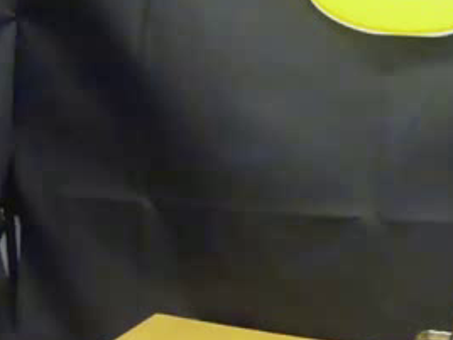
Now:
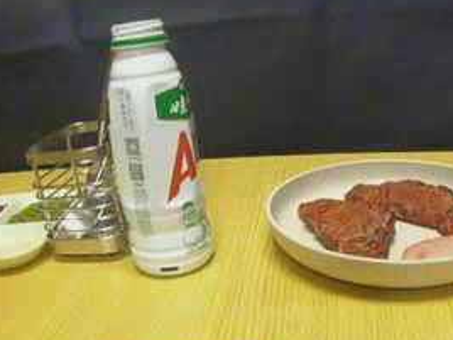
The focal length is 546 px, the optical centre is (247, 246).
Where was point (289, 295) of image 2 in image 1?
out of view
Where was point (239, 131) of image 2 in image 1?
out of view
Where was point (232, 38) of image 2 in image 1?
out of view
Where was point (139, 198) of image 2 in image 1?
out of view
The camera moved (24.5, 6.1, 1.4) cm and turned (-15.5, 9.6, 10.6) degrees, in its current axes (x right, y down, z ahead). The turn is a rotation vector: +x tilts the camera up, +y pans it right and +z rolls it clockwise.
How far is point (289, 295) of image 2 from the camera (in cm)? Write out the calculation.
Match in image 1: out of view, so can't triangulate
Depth ≈ 38.0 cm
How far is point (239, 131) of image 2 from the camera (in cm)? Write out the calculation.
Match in image 1: out of view, so can't triangulate
Depth ≈ 69.9 cm
